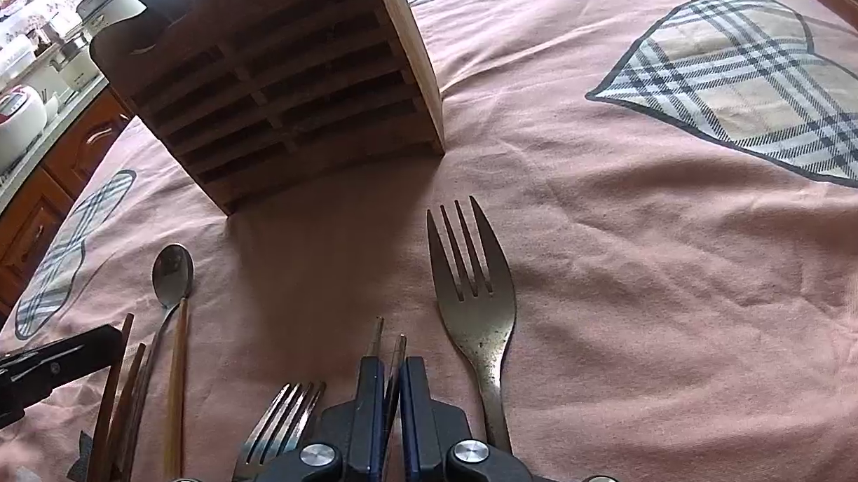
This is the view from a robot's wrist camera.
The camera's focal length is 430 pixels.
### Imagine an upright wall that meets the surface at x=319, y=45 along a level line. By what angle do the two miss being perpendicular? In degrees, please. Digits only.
90

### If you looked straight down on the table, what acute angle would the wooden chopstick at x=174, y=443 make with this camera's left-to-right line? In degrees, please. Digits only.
73

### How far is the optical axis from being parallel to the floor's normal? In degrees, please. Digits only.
44

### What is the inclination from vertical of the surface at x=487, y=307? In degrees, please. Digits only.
87

